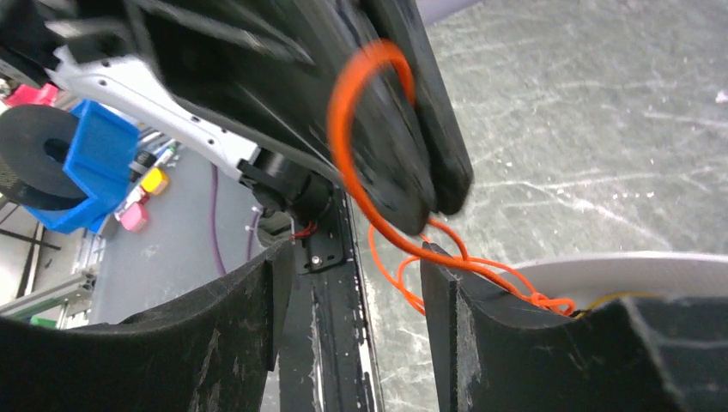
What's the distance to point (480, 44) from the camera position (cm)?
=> It's roughly 56.1cm from the lens.
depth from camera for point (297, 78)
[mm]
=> Roughly 76mm from the viewpoint.
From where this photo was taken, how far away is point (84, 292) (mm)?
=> That's 658mm.
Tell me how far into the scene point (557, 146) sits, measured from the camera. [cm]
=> Close to 44.0cm.
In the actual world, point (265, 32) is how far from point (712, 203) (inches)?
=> Straight line: 17.6in.
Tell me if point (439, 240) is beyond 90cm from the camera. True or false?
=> False
